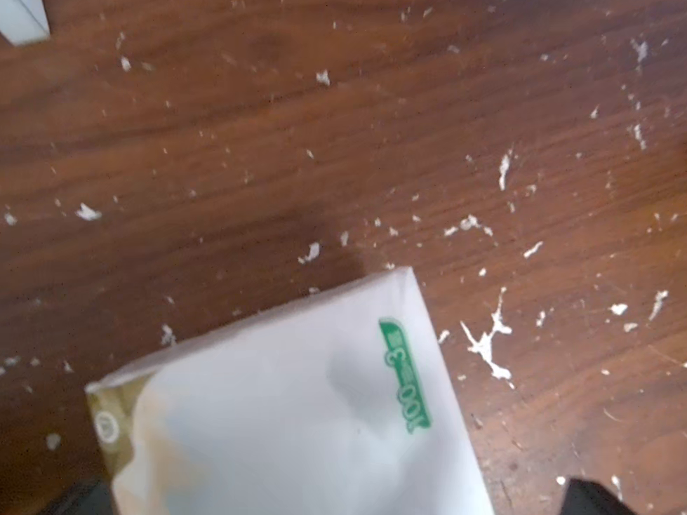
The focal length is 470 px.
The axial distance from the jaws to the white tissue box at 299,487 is 0.005 metres.
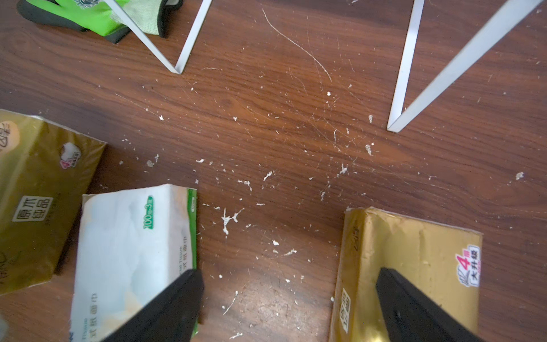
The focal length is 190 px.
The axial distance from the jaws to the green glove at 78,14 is 0.272 metres.
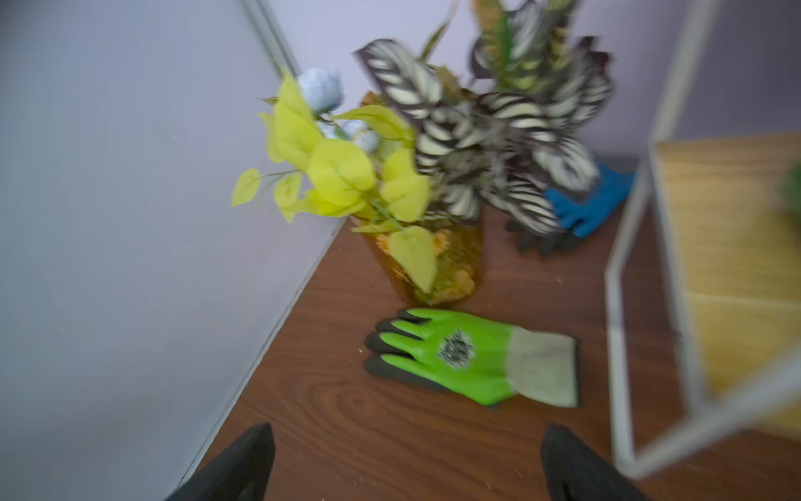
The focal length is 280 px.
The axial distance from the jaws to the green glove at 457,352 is 0.185 metres.
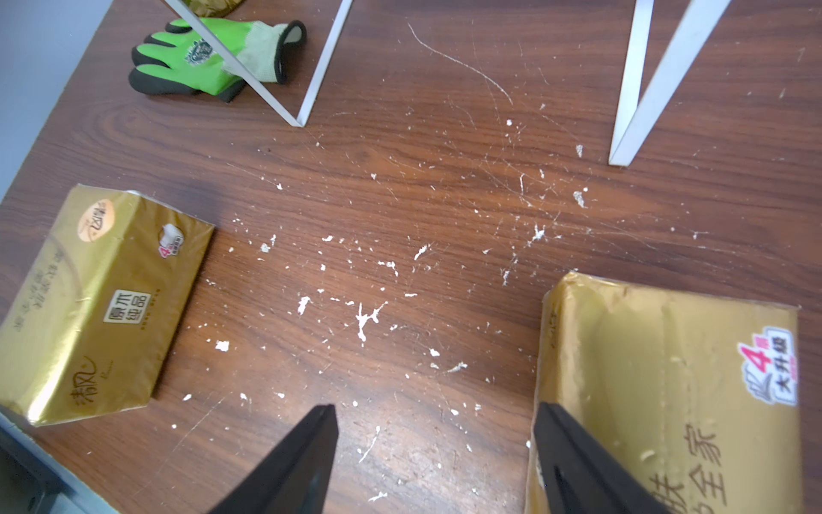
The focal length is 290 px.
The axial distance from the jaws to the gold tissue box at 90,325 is 0.104 metres.
